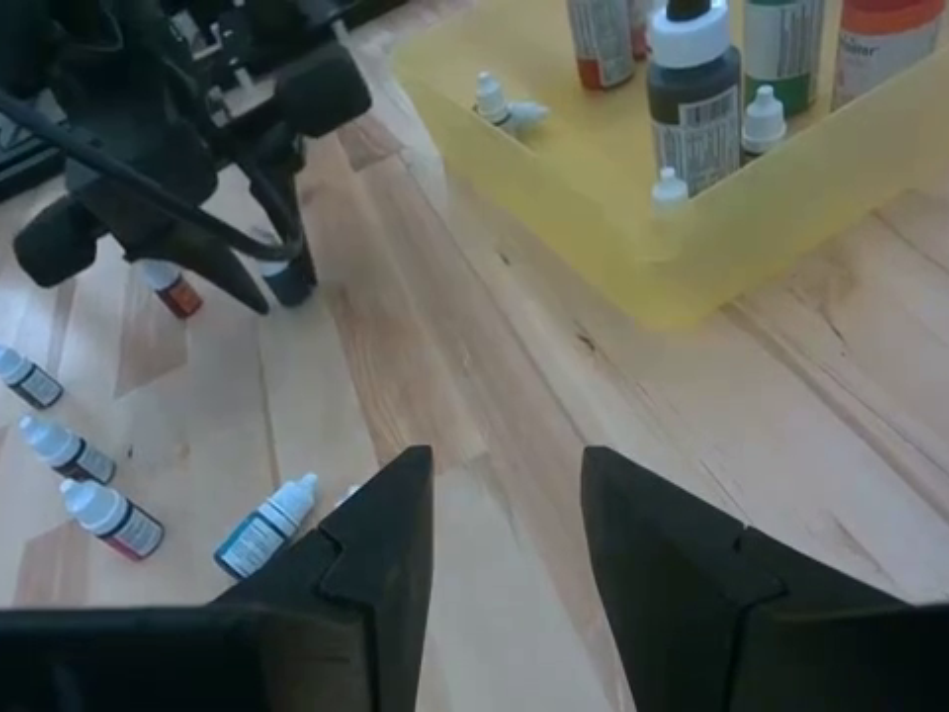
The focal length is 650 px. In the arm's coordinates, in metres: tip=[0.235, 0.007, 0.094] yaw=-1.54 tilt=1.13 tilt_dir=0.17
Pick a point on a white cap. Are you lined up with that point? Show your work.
White cap: pixel (764, 117)
Spot straight below the gripper: (597, 675)
Gap right in the picture ≈ 0.104 m
Gap up in the picture ≈ 0.190 m
Picture right, in the arm's axes = (cos(yaw), sin(yaw)) = (cos(-1.54), sin(-1.54)) = (0.031, -1.000)
Picture up, in the arm's axes = (-sin(yaw), cos(yaw)) = (1.000, 0.031)
Move = gap right × picture right + gap up × picture up = 0.104 × (0.031, -1.000) + 0.190 × (1.000, 0.031) = (0.193, -0.098) m
Target = tip + move = (0.235, 0.007) + (0.193, -0.098) = (0.428, -0.091) m
Length of the move = √(0.193² + (-0.098)²) = 0.216 m
Lined up (within 0.02 m)? 0.216 ≥ 0.02, so no
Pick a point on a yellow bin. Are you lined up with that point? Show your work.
Yellow bin: pixel (570, 206)
Spot straight below the gripper: (597, 675)
Gap right in the picture ≈ 0.020 m (measured in the arm's xy plane; from this camera angle, the point appears left of the landing spot)
Gap up in the picture ≈ 0.157 m
Picture right, in the arm's axes = (cos(yaw), sin(yaw)) = (cos(-1.54), sin(-1.54)) = (0.031, -1.000)
Picture up, in the arm's axes = (-sin(yaw), cos(yaw)) = (1.000, 0.031)
Move = gap right × picture right + gap up × picture up = 0.020 × (0.031, -1.000) + 0.157 × (1.000, 0.031) = (0.158, -0.015) m
Target = tip + move = (0.235, 0.007) + (0.158, -0.015) = (0.393, -0.008) m
Length of the move = √(0.158² + (-0.015)²) = 0.159 m
Lined up (within 0.02 m)? 0.159 ≥ 0.02, so no
